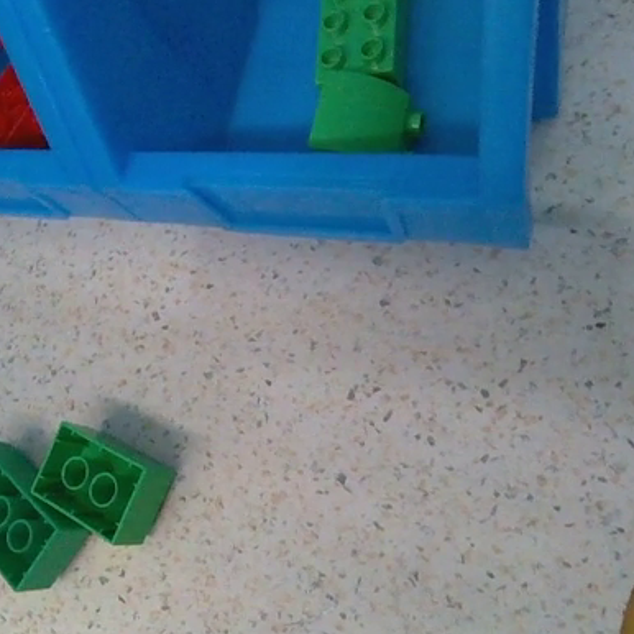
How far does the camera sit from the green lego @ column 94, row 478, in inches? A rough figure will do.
Roughly 10 inches from the viewpoint.
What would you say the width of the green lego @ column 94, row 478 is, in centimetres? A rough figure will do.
3 centimetres, roughly.
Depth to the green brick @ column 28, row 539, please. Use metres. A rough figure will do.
0.26 metres from the camera.
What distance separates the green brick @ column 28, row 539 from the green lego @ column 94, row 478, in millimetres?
Straight line: 45 millimetres.
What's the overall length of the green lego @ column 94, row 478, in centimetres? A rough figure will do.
Around 5 centimetres, longest side.
